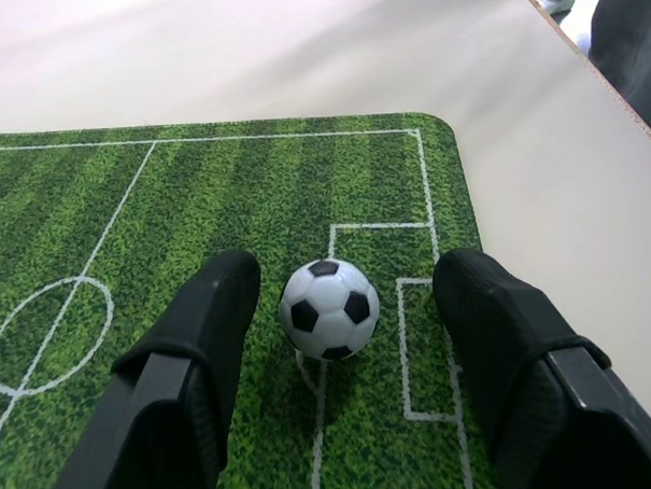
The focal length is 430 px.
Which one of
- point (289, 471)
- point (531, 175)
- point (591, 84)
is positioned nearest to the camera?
point (289, 471)

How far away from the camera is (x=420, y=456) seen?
0.283 ft

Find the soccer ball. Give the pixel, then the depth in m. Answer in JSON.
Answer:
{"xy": [329, 308], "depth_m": 0.094}

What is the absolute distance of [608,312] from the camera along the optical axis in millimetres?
107

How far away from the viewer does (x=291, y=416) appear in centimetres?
9.5

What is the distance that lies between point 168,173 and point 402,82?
11.7 cm

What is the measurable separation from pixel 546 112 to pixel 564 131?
15 millimetres

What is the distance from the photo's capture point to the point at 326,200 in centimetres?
14.5

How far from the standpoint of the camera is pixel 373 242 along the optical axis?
0.13 meters

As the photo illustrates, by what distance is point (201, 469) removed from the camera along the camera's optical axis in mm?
66

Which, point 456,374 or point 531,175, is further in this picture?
point 531,175

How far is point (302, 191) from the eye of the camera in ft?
0.49

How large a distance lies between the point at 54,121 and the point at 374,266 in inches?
7.77

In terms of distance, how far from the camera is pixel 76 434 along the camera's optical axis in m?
0.10

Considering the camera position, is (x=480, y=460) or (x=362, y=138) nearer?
(x=480, y=460)

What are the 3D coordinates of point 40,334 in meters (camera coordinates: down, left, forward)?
(0.026, 0.081, 0.117)

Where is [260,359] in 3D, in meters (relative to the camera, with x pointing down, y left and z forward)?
(0.029, 0.016, 0.105)

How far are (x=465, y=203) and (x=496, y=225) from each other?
0.042 feet
